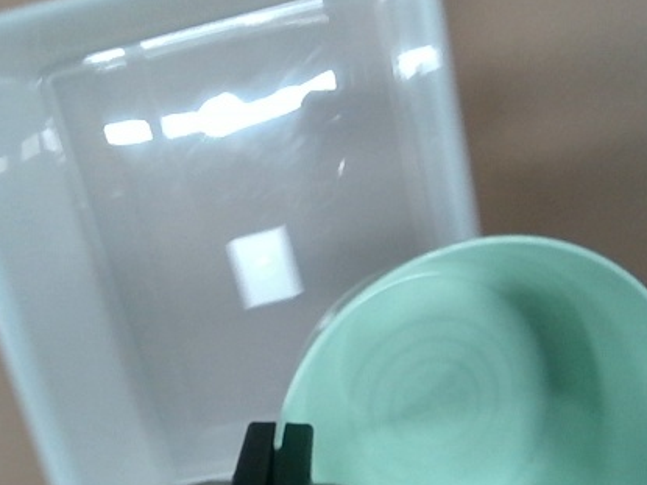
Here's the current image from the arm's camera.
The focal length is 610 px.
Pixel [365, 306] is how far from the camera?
about 19.6 centimeters
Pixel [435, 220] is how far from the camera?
about 37.4 centimeters
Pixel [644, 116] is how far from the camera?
about 35.5 centimeters
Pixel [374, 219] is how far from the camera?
about 37.7 centimeters
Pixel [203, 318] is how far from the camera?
about 39.7 centimeters
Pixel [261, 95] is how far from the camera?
about 36.4 centimeters
